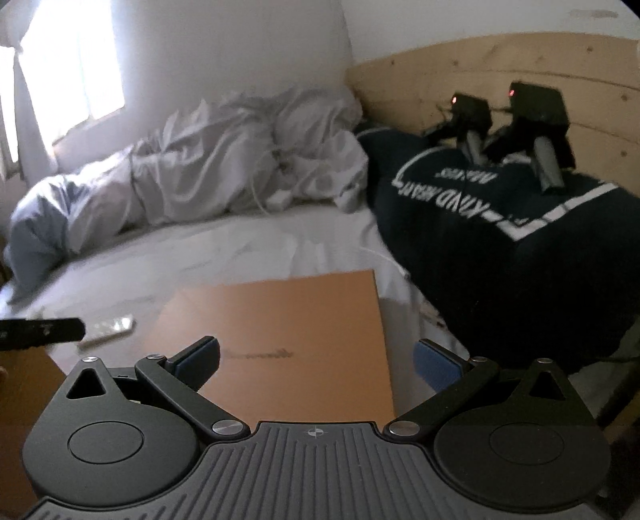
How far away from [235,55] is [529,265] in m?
1.390

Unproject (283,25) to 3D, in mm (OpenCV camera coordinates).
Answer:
(-157, -1115, 1035)

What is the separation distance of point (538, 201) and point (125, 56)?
5.237 feet

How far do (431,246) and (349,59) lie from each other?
49.77 inches

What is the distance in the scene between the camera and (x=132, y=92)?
3.318 ft

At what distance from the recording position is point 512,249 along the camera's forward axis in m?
0.232

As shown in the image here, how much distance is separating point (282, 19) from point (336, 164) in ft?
3.033

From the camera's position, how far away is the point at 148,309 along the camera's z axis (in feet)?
1.560

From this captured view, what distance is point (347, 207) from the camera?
0.675m

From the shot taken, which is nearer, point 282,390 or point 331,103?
point 282,390

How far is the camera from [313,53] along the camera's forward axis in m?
1.131

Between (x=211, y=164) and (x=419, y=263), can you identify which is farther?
(x=211, y=164)

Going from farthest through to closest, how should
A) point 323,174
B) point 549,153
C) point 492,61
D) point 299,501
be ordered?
point 323,174, point 492,61, point 549,153, point 299,501

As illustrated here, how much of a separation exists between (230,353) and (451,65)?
0.816m

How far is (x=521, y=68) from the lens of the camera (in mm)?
404

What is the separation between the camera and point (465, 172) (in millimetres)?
413

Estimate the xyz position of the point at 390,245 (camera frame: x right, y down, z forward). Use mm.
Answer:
(121, -42, 496)

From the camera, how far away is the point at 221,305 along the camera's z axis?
0.364 meters

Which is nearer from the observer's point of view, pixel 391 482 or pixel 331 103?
pixel 391 482

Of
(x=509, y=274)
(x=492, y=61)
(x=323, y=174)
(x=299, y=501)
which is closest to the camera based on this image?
(x=299, y=501)

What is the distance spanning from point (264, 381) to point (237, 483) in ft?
0.756

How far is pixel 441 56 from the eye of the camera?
61.4cm

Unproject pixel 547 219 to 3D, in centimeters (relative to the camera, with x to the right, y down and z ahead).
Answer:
(22.0, -4.9, 22.4)
